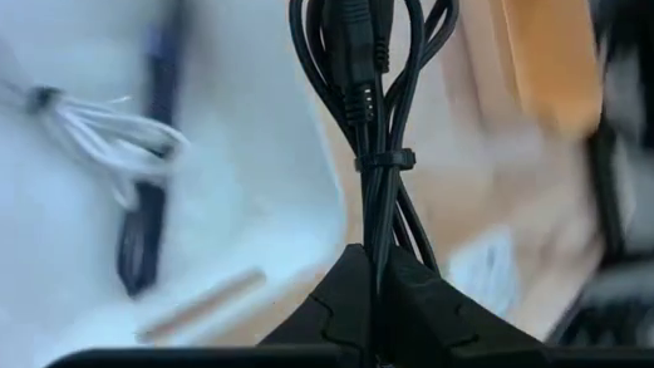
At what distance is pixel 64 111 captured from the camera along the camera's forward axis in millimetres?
190

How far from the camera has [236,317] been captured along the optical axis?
24.1cm

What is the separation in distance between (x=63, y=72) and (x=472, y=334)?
21.1cm

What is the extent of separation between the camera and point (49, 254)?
185 mm

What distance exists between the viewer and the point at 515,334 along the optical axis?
60mm

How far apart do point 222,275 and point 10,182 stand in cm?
11.1

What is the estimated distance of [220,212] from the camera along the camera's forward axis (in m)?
0.237

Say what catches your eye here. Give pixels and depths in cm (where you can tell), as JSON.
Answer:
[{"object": "white cord", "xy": [98, 138]}, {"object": "strands", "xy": [372, 234]}, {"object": "cable", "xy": [365, 101]}, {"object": "thin stick", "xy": [205, 304], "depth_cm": 23.0}, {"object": "small tie", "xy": [382, 161]}, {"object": "bin", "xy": [47, 251], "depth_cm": 18.4}]

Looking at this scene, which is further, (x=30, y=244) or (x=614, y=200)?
(x=614, y=200)

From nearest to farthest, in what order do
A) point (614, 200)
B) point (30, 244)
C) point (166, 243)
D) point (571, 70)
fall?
1. point (30, 244)
2. point (166, 243)
3. point (571, 70)
4. point (614, 200)

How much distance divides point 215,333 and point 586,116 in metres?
0.442

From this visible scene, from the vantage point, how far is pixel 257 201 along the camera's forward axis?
256mm

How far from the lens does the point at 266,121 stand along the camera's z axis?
0.265 meters

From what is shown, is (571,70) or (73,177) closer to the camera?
(73,177)

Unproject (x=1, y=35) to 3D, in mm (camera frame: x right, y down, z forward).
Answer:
(-141, -64, 180)

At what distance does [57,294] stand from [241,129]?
12.8cm

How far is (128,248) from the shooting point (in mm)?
202

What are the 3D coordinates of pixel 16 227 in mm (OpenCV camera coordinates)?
(-135, 19, 179)
